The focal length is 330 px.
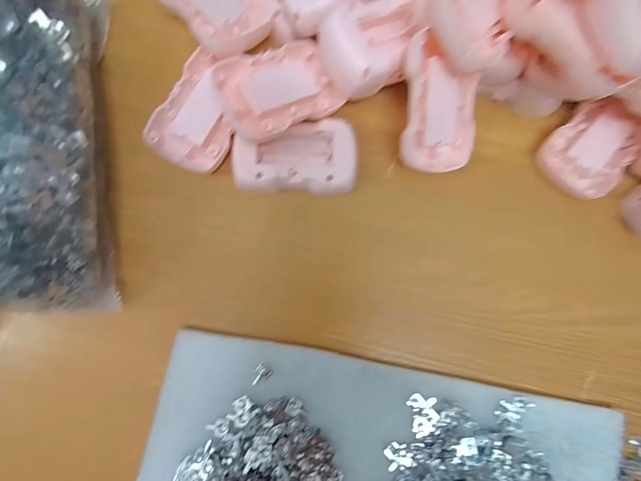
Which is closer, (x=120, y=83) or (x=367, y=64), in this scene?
(x=367, y=64)

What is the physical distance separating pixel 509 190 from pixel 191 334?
9.84 inches

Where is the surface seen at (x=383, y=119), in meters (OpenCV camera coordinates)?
(0.047, -0.092, 0.250)

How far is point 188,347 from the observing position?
0.213 meters

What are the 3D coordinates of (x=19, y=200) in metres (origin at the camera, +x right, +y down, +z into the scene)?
(-0.153, -0.020, 0.164)

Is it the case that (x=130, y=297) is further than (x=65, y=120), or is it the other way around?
(x=130, y=297)

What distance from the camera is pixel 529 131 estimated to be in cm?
26.1

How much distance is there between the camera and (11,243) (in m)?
0.161

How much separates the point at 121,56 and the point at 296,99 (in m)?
0.139

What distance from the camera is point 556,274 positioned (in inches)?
9.95

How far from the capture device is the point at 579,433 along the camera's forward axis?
0.751 feet

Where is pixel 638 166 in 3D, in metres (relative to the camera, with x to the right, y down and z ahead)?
(0.236, -0.055, 0.252)

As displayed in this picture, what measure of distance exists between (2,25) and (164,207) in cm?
12.7

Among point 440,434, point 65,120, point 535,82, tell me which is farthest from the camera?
point 535,82

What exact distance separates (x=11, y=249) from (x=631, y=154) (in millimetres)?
399

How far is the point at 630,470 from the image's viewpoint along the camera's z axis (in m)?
0.240

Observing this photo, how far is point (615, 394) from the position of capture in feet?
0.803

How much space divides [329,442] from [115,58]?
0.309 metres

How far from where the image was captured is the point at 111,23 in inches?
9.44

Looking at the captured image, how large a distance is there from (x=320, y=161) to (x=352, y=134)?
28 mm

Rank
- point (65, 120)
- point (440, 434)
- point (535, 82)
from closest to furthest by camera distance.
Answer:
point (65, 120)
point (440, 434)
point (535, 82)

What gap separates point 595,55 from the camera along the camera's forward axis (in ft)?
0.638
